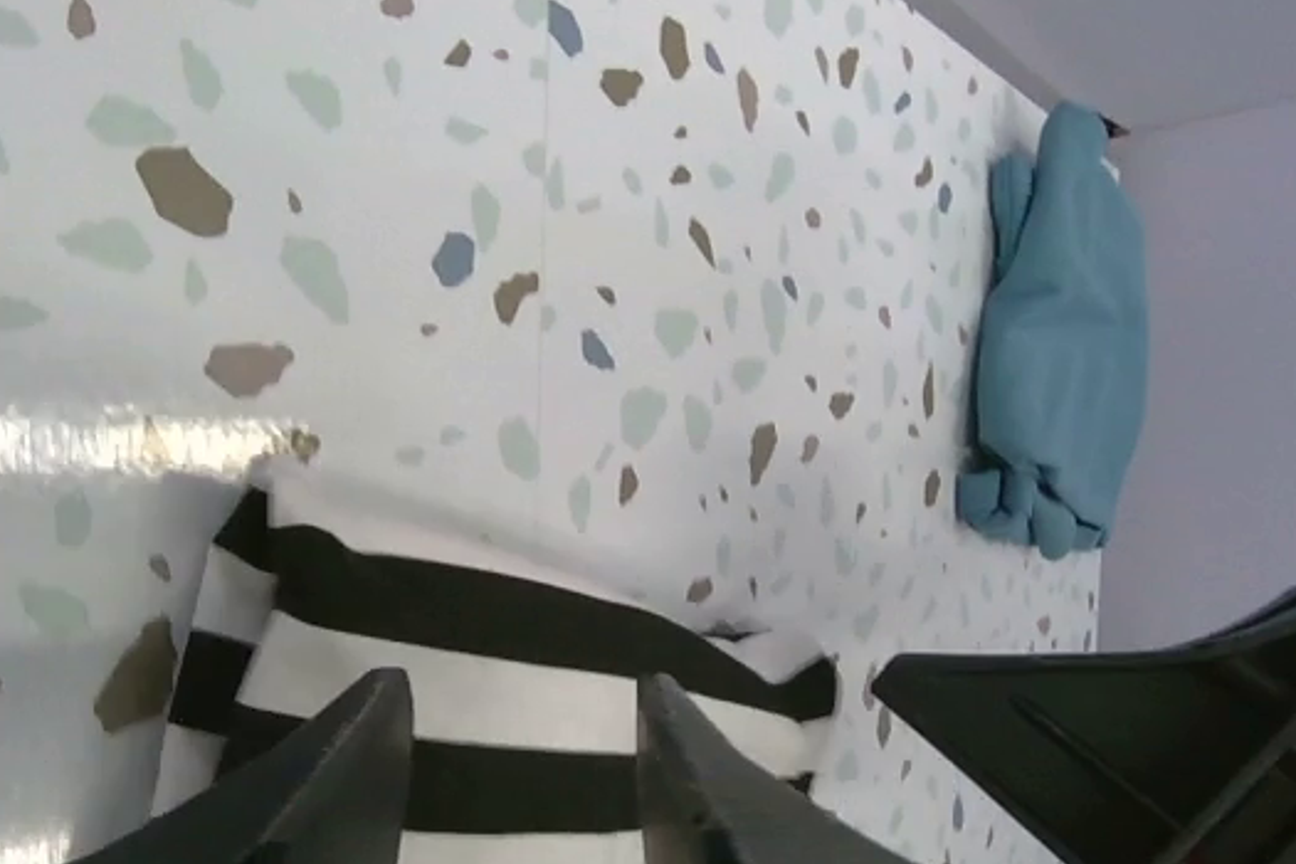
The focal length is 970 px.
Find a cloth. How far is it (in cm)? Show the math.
Pixel: (1060, 361)
Edge pixels: (1039, 548), (1087, 109)
Size in pixels = sqrt((1087 - 1039)**2 + (548 - 109)**2) = 442 px
Real size ~ 22.3 cm
Distance from the camera = focal length * real size / size in pixels = 970 * 22.3 / 442 = 48.9 cm
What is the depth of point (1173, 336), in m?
0.645
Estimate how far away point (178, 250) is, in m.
0.201
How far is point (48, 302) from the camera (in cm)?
18.4
